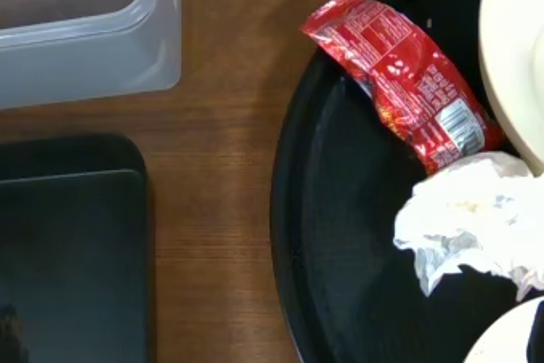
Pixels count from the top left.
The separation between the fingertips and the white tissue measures 0.18 m.
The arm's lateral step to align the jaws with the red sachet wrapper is 0.05 m to the right.
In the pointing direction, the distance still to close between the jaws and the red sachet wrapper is 0.20 m.
